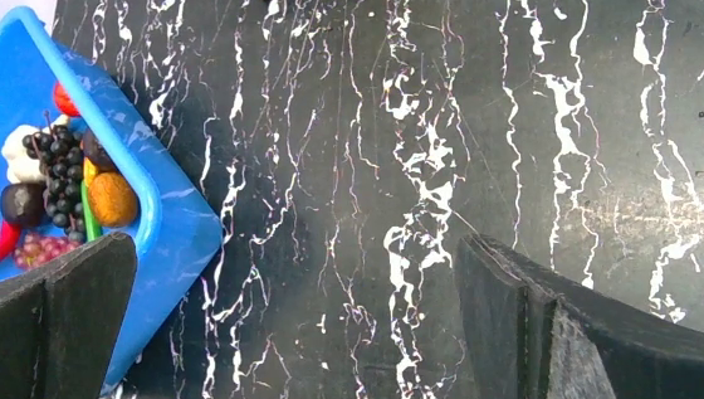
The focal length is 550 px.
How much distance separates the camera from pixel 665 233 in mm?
360

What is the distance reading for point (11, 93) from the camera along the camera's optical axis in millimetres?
639

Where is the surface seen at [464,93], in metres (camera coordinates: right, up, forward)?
(0.090, 0.085, 0.442)

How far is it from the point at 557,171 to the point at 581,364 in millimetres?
339

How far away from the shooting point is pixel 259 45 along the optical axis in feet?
1.841

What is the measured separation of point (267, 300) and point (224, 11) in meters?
0.323

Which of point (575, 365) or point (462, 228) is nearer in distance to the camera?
point (575, 365)

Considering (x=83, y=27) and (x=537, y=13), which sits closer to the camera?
(x=537, y=13)

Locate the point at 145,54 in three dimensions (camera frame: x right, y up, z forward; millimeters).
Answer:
(-257, 179, 655)

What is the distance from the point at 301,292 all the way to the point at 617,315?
0.414 m

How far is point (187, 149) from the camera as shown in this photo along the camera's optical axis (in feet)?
1.931

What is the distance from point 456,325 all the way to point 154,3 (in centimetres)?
53.2

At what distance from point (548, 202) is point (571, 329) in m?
0.332

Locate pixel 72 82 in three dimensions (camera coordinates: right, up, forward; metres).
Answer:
(-0.266, 0.111, 0.499)

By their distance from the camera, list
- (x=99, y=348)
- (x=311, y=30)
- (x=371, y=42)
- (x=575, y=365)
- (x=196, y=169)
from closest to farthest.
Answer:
(x=575, y=365) < (x=99, y=348) < (x=371, y=42) < (x=311, y=30) < (x=196, y=169)

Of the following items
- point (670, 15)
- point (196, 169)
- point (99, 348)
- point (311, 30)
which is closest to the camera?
point (99, 348)

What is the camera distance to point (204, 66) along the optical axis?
0.599 metres

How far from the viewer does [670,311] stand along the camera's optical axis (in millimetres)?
352

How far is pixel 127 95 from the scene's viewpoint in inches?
25.93

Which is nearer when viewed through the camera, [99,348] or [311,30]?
[99,348]

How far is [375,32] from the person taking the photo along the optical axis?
1.618 ft

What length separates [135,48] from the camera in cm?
66.7

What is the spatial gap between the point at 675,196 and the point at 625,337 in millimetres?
333
